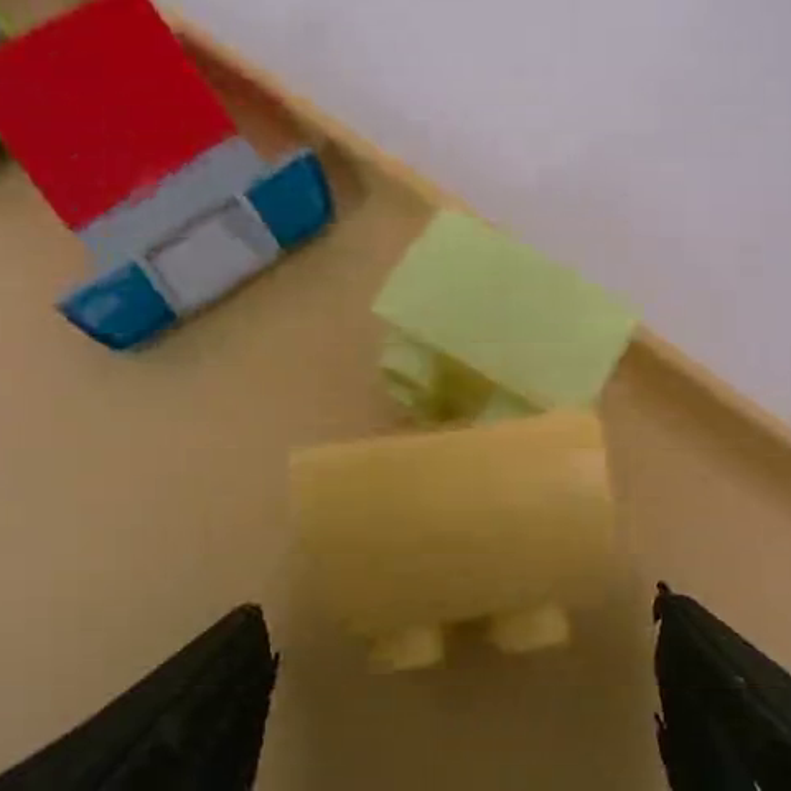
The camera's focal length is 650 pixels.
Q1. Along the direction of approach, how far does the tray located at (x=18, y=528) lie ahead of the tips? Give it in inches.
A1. 0.7 inches

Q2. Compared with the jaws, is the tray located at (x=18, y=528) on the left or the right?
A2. Left

